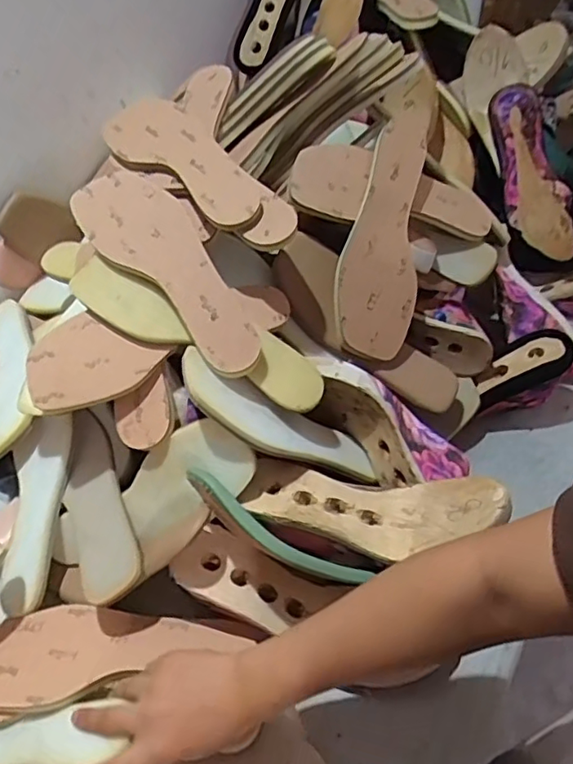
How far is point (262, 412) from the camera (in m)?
0.539
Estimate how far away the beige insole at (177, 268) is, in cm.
54.1
